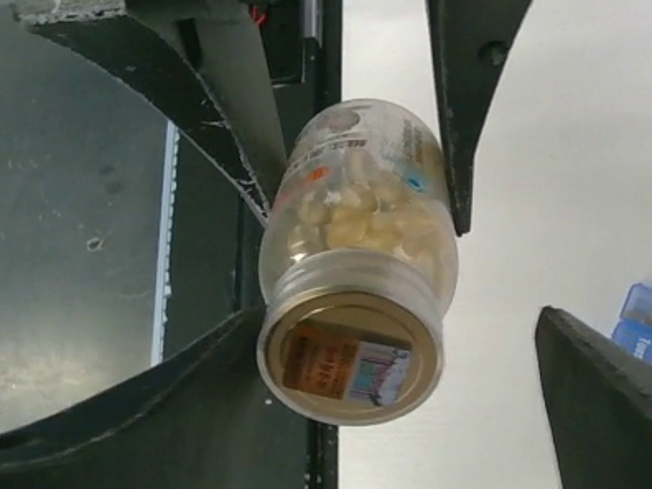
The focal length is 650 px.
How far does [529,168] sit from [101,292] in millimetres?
355

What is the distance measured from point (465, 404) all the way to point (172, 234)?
0.27 meters

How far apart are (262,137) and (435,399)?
0.32 meters

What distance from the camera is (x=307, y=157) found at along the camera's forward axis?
0.586 feet

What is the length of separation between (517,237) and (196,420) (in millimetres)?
398

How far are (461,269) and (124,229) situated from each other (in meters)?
0.28

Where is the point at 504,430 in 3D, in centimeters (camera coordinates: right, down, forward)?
(12.3, 12.9, 43.5)

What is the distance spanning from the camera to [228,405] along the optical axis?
0.12 m

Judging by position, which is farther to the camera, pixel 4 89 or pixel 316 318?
pixel 4 89

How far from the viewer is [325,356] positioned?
0.14 m

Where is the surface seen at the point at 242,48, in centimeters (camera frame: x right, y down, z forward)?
(-2.3, -5.5, 18.1)

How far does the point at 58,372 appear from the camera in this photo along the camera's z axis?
538 mm

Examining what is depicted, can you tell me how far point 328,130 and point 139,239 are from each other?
1.291 ft

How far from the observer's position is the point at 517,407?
436 mm

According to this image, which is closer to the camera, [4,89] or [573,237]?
[573,237]

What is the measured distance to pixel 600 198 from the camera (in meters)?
0.45

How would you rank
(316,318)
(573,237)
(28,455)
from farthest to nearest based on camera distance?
(573,237) → (316,318) → (28,455)

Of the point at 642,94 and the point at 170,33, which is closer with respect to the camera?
the point at 170,33

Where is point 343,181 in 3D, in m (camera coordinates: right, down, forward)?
(0.004, -0.016, 0.159)

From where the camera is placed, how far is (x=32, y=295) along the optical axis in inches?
22.11

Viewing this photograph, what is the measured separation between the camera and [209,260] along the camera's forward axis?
524mm

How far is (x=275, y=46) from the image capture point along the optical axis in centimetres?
54.8

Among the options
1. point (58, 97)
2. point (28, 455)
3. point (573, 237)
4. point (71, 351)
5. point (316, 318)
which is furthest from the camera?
point (58, 97)
